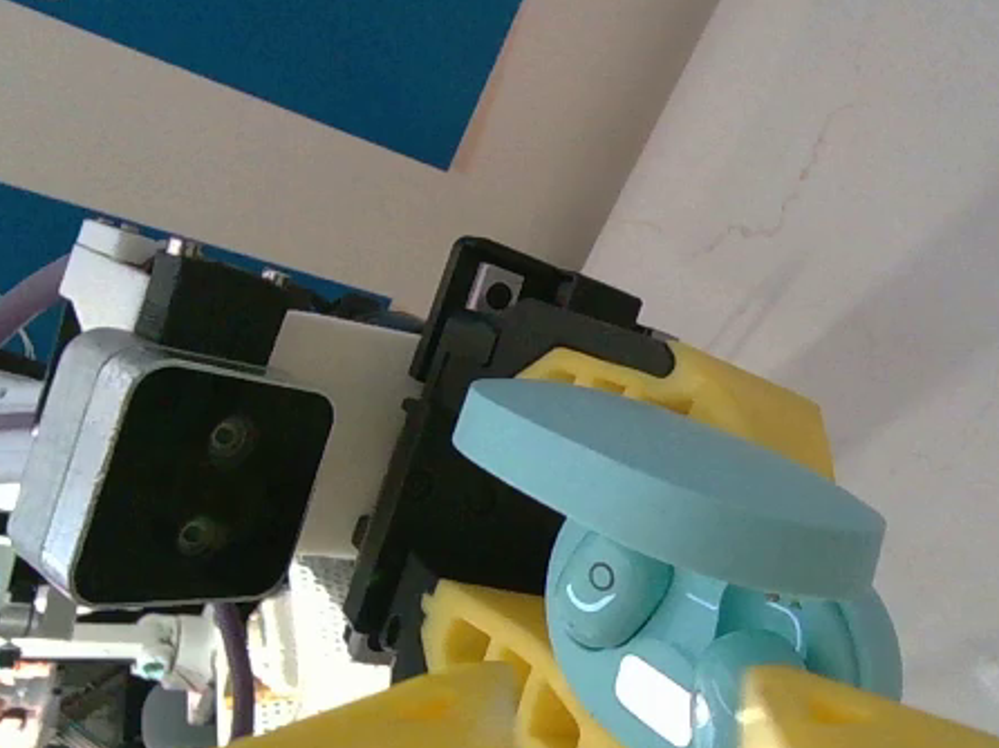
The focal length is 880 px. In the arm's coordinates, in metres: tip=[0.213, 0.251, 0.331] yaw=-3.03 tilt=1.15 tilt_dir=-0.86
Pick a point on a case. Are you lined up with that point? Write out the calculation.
Case: at (677, 713)
Spot straight below the gripper: right of the image
Gap right in the image ~ -0.015 m
Gap up in the image ~ 0.000 m
Image right, in the arm's axes = (cos(yaw), sin(yaw)) = (cos(-3.03), sin(-3.03)) = (-0.994, -0.111)
Image up, in the arm's axes = (-sin(yaw), cos(yaw)) = (0.111, -0.994)
Move = gap right * image right + gap up * image up = -0.015 * (-0.994, -0.111) + 0.000 * (0.111, -0.994) = (0.015, 0.002) m
New position = tip + move = (0.213, 0.251) + (0.015, 0.002) = (0.228, 0.253) m
Length of the move = sqrt(0.015**2 + 0.002**2) = 0.015 m
Lined up (within 0.02 m)? 0.015 < 0.02, so yes
